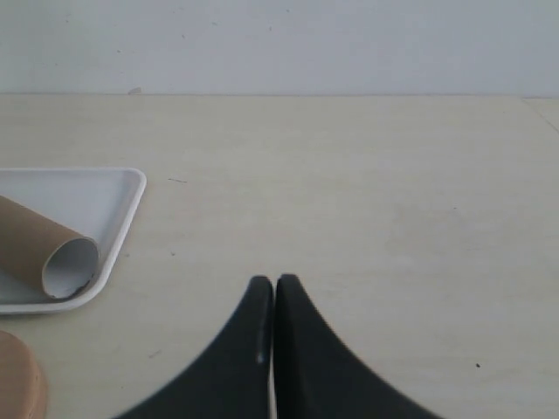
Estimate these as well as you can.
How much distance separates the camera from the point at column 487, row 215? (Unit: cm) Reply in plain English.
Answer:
I'd say 42 centimetres.
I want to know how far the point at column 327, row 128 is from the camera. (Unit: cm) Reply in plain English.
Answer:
Approximately 57 centimetres.
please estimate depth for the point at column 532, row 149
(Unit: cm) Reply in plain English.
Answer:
The depth is 52 centimetres.
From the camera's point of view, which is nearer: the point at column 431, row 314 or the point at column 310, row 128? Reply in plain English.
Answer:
The point at column 431, row 314 is in front.
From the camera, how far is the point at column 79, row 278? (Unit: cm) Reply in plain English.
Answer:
Somewhere near 36 centimetres.
